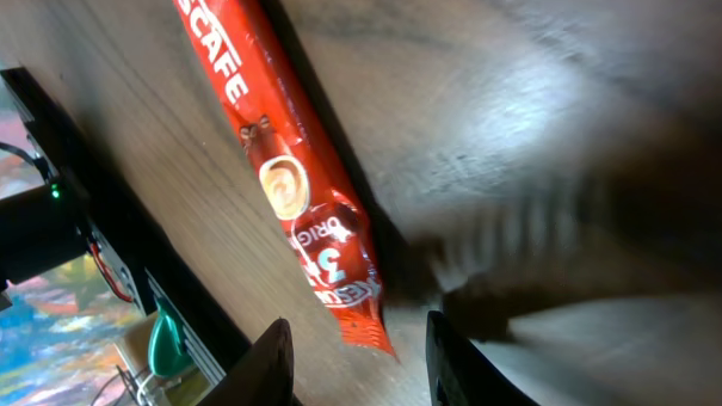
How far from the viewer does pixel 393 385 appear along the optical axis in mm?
128

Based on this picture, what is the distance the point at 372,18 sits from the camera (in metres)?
0.074

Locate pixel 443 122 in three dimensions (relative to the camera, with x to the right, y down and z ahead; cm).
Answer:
(1.5, -1.5, 7.3)

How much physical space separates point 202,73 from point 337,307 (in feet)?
0.292

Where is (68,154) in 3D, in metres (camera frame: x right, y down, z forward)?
(-0.243, -0.040, 0.312)

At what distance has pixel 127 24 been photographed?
15.5 centimetres

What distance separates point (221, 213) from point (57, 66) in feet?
0.689

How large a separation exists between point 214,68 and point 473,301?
0.088 m

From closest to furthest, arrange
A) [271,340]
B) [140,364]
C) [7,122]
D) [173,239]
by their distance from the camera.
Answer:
[271,340], [173,239], [7,122], [140,364]

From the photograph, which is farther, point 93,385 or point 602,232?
point 93,385

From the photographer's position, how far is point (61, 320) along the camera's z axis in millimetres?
1108

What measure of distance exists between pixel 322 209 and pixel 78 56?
225mm

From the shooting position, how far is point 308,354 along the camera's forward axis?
0.168 m

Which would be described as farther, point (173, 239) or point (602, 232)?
point (173, 239)

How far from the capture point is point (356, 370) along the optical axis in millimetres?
143

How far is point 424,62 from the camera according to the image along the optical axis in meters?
0.070

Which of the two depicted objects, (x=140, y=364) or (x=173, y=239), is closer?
(x=173, y=239)

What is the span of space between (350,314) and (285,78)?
6.4cm

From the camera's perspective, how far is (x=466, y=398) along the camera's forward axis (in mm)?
63

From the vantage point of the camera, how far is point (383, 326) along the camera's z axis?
107 millimetres

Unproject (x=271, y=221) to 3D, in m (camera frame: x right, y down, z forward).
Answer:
(-0.033, 0.007, 0.140)

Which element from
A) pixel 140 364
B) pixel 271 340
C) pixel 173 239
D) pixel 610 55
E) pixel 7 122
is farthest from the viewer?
pixel 140 364

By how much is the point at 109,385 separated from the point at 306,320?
1.613 meters
